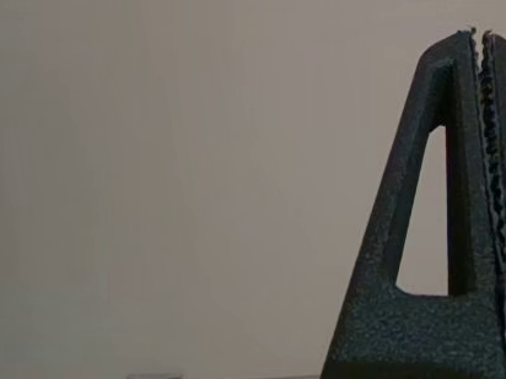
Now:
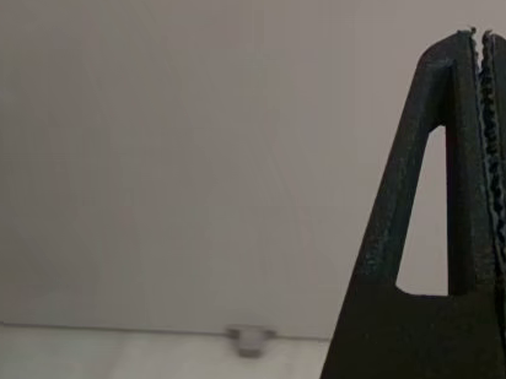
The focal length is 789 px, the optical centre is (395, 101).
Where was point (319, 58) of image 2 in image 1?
[209, 56]
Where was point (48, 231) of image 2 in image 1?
out of view
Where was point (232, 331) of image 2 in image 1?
out of view
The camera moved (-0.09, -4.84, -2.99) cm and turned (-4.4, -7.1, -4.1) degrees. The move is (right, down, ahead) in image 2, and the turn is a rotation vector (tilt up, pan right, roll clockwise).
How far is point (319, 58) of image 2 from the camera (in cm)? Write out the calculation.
Same point in image 1: (209, 56)
Lens distortion: small
Without the rotation = (209, 56) rotated by (4.4, 7.1, 4.1) degrees = (314, -13)
Shift in y = -13 − 58 = -71 px
Pixels from centre = -13 − 101 = -114 px
Depth = (focal length × move down − pixels from centre × move ahead) ÷ shift = (789 × (-4.84) − (-114) × (-2.99)) ÷ (-71) = (-3818.76 − 340.86) ÷ (-71) = -4159.62 ÷ (-71) = 58.6 cm
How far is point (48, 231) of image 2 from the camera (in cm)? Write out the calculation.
Same point in image 1: out of view, so can't triangulate
Depth by eye ≈ 76.2 cm
